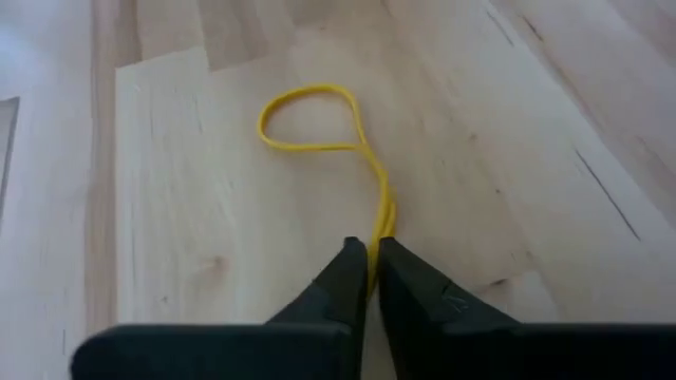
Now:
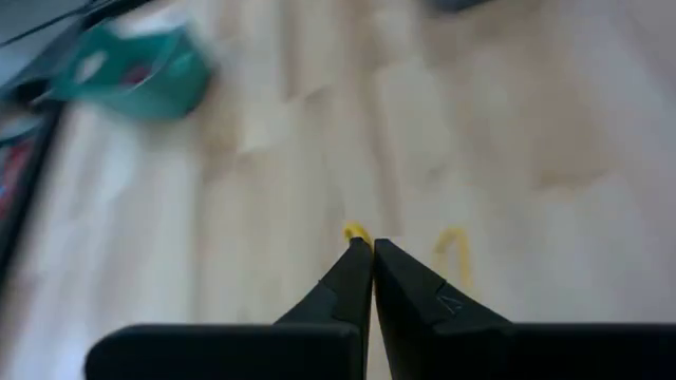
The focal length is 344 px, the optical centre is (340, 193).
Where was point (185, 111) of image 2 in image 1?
out of view
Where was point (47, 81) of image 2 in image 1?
out of view
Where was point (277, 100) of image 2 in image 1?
out of view
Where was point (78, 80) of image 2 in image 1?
out of view
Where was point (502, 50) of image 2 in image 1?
out of view
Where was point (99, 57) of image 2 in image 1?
out of view
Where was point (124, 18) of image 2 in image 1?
out of view
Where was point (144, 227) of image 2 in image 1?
out of view
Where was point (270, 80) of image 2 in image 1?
out of view
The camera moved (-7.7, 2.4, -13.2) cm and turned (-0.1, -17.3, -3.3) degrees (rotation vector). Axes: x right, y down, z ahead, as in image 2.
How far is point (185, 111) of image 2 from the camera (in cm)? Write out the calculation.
Same point in image 1: out of view, so can't triangulate
Depth by eye ≈ 35.2 cm
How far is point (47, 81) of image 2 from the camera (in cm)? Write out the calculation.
Same point in image 1: out of view, so can't triangulate
Depth by eye ≈ 44.2 cm
